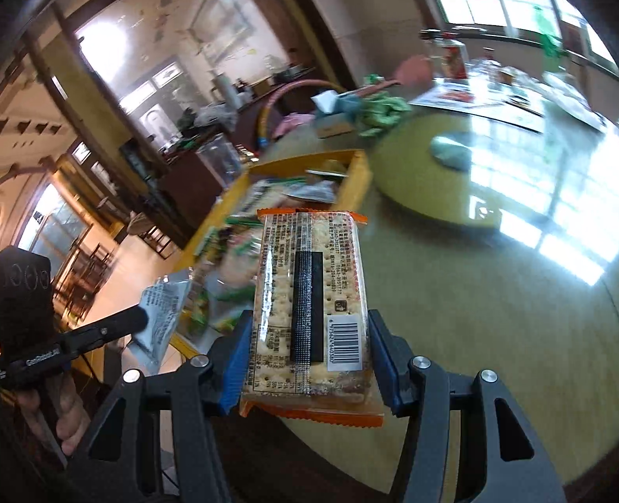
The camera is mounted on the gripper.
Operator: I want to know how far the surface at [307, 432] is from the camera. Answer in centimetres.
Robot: 18.5
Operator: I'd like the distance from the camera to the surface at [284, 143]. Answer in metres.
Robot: 0.581
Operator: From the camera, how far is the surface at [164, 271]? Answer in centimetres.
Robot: 215.2
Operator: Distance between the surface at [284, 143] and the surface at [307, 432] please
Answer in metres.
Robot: 0.606
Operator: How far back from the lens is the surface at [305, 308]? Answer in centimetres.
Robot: 11.5
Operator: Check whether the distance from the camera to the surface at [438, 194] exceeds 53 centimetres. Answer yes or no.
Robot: No.
